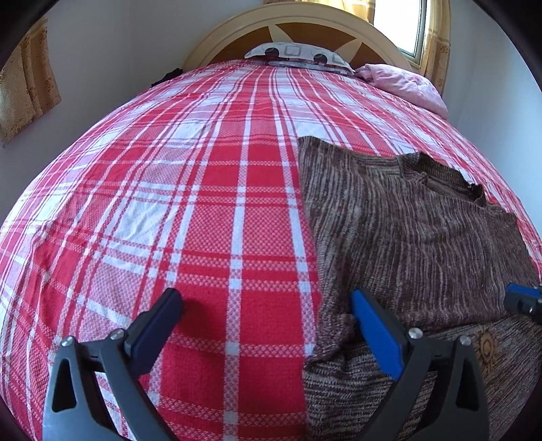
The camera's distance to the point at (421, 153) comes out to 19.2 centimeters.
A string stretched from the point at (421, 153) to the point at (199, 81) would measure 67.5 centimeters.
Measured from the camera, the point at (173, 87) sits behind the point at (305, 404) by 42.3 centimeters.
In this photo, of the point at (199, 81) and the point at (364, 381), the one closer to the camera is the point at (364, 381).
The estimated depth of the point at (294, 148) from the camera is 21.5 centimeters.
